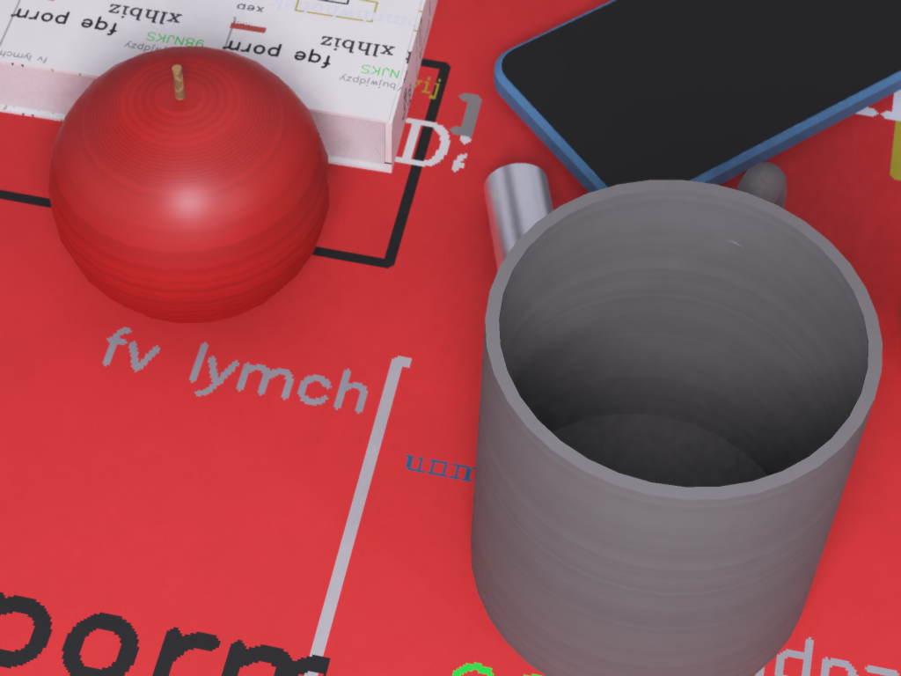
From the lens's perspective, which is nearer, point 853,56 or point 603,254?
point 603,254

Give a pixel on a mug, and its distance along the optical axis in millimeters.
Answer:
[668,392], 534 millimeters

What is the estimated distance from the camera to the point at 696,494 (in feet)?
1.38

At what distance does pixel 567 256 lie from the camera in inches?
18.83

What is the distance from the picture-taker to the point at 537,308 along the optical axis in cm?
48.5

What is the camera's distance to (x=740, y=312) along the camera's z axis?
498mm

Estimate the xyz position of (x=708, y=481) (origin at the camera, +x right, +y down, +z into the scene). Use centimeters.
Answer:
(6.7, 3.7, 53.1)

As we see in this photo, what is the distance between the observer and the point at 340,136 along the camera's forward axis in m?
0.59

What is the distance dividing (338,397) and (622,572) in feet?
0.41

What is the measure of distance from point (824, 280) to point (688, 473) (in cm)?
8.6

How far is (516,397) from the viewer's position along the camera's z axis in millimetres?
435

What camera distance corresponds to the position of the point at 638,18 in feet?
2.05

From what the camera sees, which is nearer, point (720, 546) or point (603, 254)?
point (720, 546)

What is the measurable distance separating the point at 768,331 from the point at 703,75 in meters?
0.14

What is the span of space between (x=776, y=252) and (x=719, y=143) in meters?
0.13

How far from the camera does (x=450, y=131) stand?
0.61 metres

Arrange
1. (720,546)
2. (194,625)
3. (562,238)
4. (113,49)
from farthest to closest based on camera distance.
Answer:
(113,49) → (194,625) → (562,238) → (720,546)

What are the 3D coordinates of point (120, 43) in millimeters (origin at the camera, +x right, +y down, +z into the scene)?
(-96, -85, 594)
